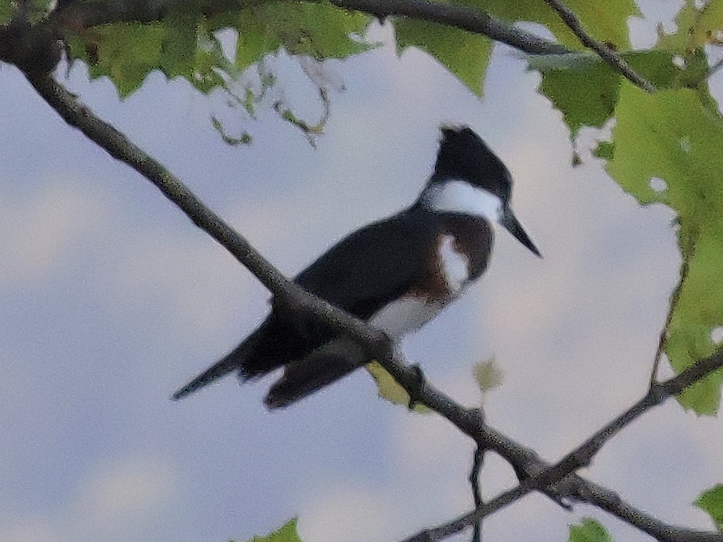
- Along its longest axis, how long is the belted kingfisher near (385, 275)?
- It's about 0.31 metres long.
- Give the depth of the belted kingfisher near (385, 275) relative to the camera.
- Estimated at 1.32 metres.
